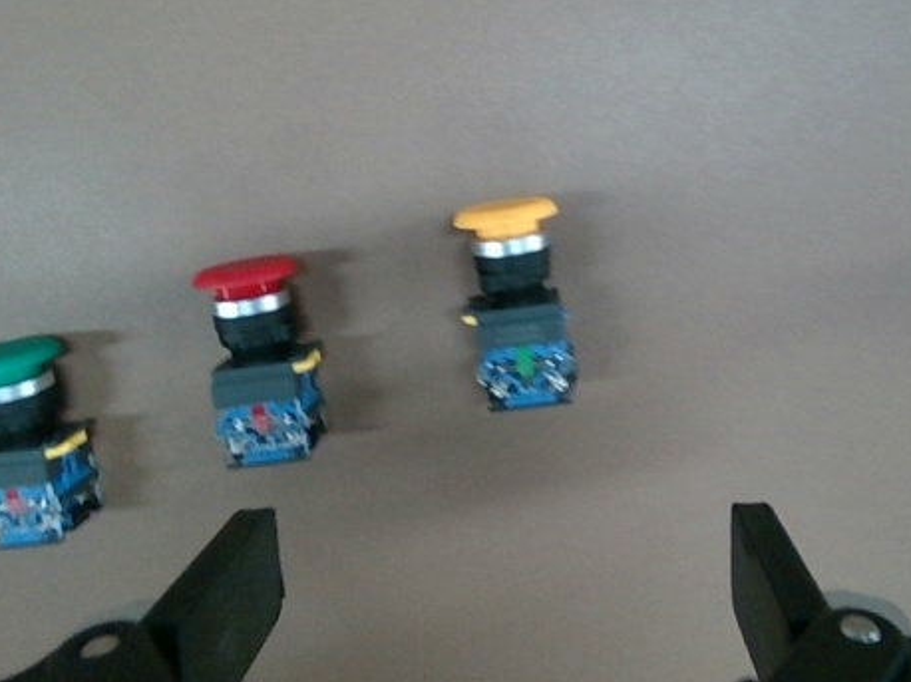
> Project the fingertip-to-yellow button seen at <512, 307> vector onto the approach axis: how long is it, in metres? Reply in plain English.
0.129 m in the pointing direction.
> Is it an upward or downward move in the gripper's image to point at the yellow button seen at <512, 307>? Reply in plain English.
It's up.
